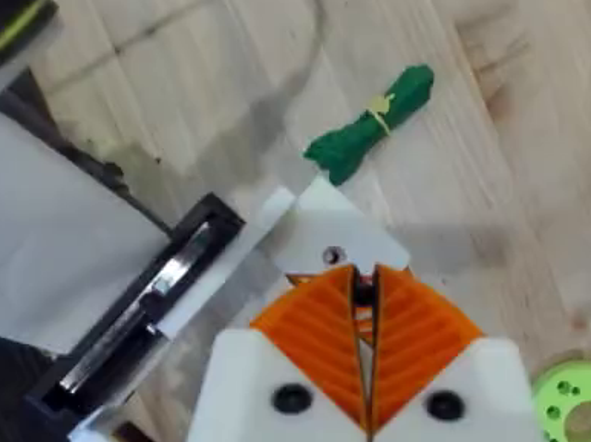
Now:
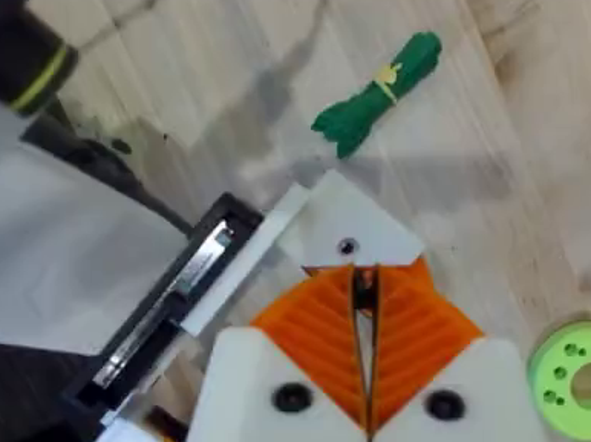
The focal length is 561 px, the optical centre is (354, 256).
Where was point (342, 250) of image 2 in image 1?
[328, 259]
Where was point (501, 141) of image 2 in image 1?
[492, 174]
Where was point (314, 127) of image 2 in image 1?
[307, 155]
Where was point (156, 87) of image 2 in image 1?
[152, 112]
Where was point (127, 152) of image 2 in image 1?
[119, 174]
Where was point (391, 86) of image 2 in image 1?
[384, 116]
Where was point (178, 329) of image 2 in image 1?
[154, 335]
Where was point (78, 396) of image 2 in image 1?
[44, 399]
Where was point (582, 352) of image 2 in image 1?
[576, 391]
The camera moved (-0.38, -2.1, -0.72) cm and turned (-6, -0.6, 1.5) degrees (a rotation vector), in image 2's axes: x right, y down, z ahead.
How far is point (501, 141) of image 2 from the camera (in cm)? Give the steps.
Same point in image 1: (492, 174)
Lens distortion: small
With the camera's turn undone = (492, 174) rotated by (6, 0.6, -1.5) degrees = (498, 109)
Disparity in y = 109 - 141 = -32 px
Pixels from centre = 109 - 256 = -147 px
Depth = (focal length × move down - pixels from centre × move ahead) / disparity = (561 × (-2.1) - (-147) × (-0.72)) / (-32) = (-1178.1 - 105.84) / (-32) = -1283.94 / (-32) = 40.1 cm
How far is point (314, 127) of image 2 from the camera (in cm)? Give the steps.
Same point in image 1: (307, 155)
Lens distortion: small
With the camera's turn undone = (307, 155) rotated by (6, 0.6, -1.5) degrees = (308, 94)
Disparity in y = 94 - 127 = -33 px
Pixels from centre = 94 - 256 = -162 px
Depth = (focal length × move down - pixels from centre × move ahead) / disparity = (561 × (-2.1) - (-162) × (-0.72)) / (-33) = (-1178.1 - 116.64) / (-33) = -1294.74 / (-33) = 39.2 cm
